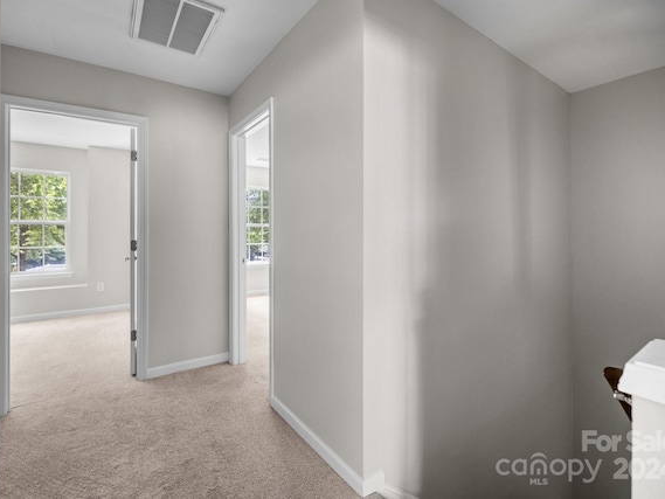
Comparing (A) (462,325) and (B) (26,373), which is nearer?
(A) (462,325)

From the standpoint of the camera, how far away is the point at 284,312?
2275 mm

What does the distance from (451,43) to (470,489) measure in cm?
265

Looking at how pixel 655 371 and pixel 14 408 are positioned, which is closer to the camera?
pixel 655 371

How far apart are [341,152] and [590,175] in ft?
8.03

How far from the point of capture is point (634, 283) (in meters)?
2.75

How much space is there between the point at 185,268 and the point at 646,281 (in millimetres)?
3767

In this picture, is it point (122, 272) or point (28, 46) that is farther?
point (122, 272)

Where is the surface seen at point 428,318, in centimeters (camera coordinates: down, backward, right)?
(38, -187, 52)

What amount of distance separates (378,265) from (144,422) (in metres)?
1.85

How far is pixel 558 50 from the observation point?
237cm

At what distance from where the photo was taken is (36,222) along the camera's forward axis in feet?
16.7

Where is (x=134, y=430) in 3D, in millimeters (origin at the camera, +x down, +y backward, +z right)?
(1122, -2110, -1224)

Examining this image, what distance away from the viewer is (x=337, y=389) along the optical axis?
1.79 m

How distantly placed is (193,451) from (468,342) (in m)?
1.71

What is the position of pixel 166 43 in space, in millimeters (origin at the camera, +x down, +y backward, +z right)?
(-1411, -2339, -1139)

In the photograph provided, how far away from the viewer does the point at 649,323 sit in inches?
105

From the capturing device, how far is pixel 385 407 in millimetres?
1697

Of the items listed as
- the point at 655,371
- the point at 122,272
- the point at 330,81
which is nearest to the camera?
the point at 655,371

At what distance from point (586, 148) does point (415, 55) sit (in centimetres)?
206

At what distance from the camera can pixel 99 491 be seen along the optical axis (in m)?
1.60

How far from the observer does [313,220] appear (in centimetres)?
198

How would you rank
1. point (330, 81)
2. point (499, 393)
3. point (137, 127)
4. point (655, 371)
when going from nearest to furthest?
point (655, 371), point (330, 81), point (499, 393), point (137, 127)
